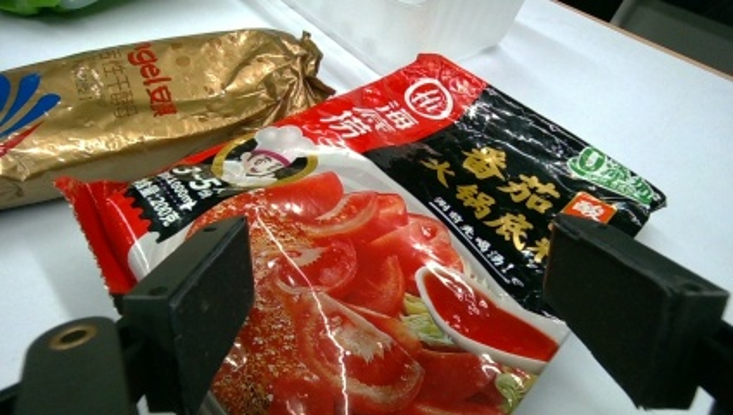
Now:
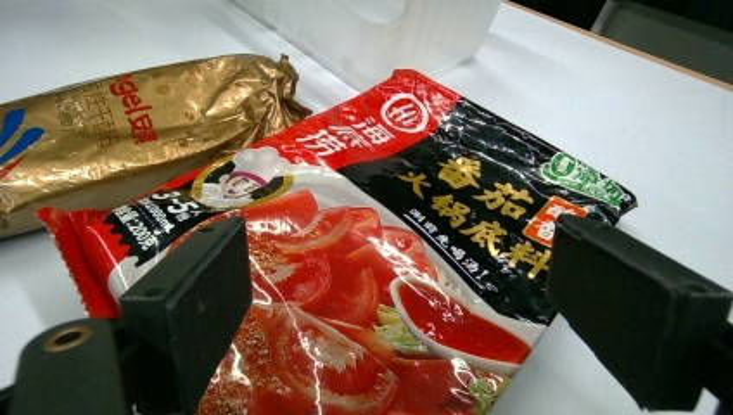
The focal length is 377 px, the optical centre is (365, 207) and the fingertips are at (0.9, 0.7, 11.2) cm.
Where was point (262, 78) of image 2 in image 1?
[285, 54]
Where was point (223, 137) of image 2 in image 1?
[244, 114]
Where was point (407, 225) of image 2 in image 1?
[432, 213]
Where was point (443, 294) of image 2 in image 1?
[468, 287]
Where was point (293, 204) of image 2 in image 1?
[317, 186]
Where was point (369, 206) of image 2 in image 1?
[394, 192]
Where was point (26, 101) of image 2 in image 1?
[42, 66]
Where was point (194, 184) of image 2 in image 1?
[215, 160]
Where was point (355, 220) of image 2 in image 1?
[380, 206]
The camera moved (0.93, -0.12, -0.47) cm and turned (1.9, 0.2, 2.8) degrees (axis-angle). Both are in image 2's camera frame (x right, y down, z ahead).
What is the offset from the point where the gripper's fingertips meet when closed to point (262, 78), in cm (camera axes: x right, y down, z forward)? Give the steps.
Match in image 1: (285, 54)
Lens distortion: small
Without the rotation = (285, 54) rotated by (-1.9, -0.2, -2.8) degrees = (278, 72)
Parallax in x = 278 - 262 = 16 px
Pixels from centre = 278 - 365 = -87 px
Depth = (focal length × move right - pixels from centre × move ahead) / parallax = (377 × 0.93 - (-87) × (-0.47)) / 16 = (350.61 - 40.89) / 16 = 309.72 / 16 = 19.4 cm
Right of the camera = (x - centre x) × depth / focal length = (262 - 365) × 19.4 / 377 = -5.3 cm
Down from the camera = (y - centre y) × depth / focal length = (78 - 207) × 19.4 / 377 = -6.6 cm
From the fingertips = (right, down, depth) - fingertips = (-5.3, -6.6, 19.4) - (0.9, 0.7, 11.2) = (-6.2, -7.3, 8.2) cm
If I closed now, would that point be between the fingertips? no
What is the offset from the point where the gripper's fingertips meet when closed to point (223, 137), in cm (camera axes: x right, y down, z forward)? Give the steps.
Match in image 1: (244, 114)
Lens distortion: small
Without the rotation = (244, 114) rotated by (-1.9, -0.2, -2.8) degrees = (239, 133)
Parallax in x = 239 - 223 = 16 px
Pixels from centre = 239 - 365 = -126 px
Depth = (focal length × move right - pixels from centre × move ahead) / parallax = (377 × 0.93 - (-126) × (-0.47)) / 16 = (350.61 - 59.22) / 16 = 291.39 / 16 = 18.2 cm
Right of the camera = (x - centre x) × depth / focal length = (223 - 365) × 18.2 / 377 = -6.9 cm
Down from the camera = (y - centre y) × depth / focal length = (137 - 207) × 18.2 / 377 = -3.4 cm
From the fingertips = (right, down, depth) - fingertips = (-6.9, -3.4, 18.2) - (0.9, 0.7, 11.2) = (-7.8, -4.1, 7.0) cm
If I closed now, would that point be between the fingertips? no
